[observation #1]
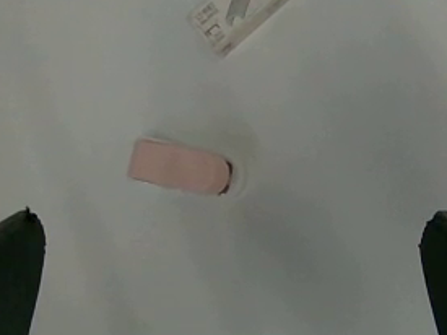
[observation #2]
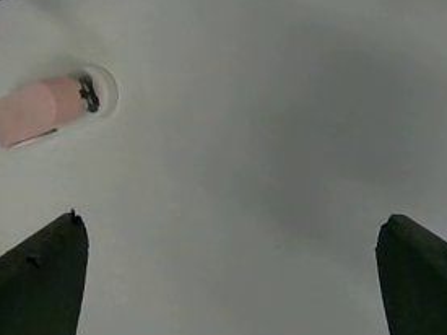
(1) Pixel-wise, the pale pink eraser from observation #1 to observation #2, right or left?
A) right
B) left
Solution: B)
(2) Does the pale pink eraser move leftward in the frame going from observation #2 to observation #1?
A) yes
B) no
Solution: B)
